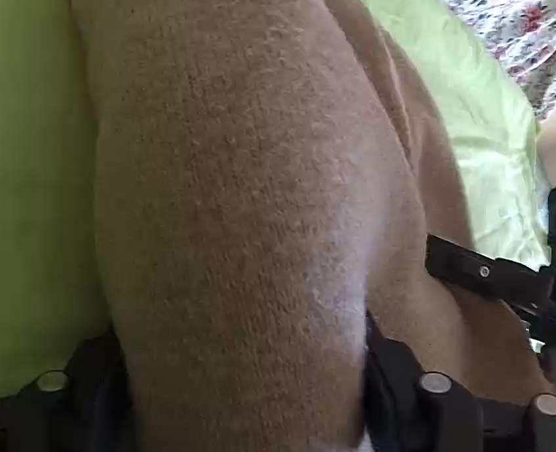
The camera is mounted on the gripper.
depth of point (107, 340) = 0.093 m
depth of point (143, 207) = 0.083 m
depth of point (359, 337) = 0.092 m
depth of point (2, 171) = 0.089 m
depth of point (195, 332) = 0.078 m
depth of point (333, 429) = 0.080 m
